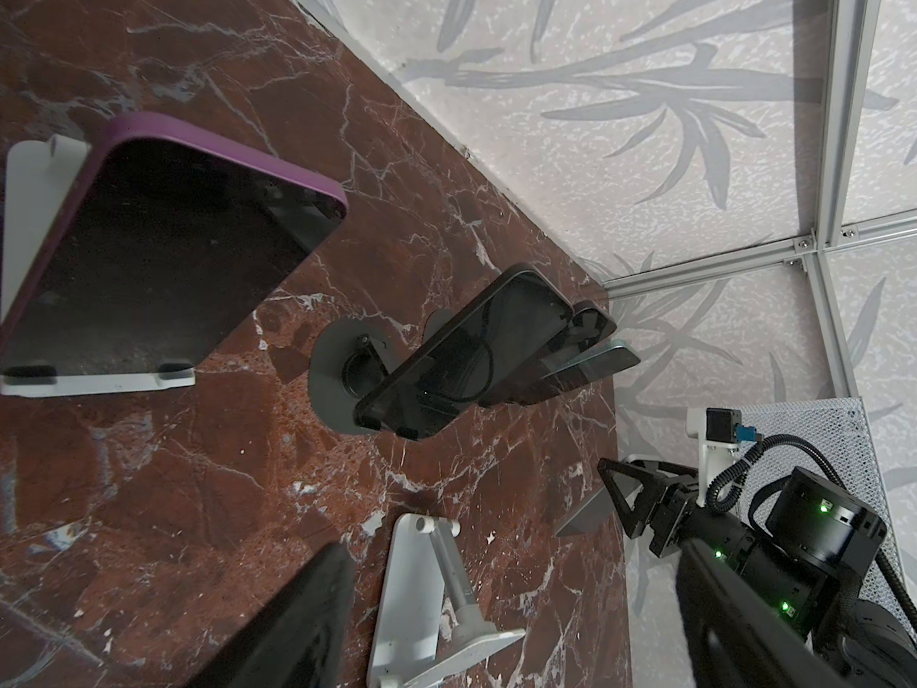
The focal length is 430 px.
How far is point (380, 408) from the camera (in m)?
0.272
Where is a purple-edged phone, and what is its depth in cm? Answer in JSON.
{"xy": [189, 222], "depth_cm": 13.8}
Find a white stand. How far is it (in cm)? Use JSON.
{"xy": [41, 163], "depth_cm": 19.4}
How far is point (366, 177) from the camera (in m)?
0.373
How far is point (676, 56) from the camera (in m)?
0.440
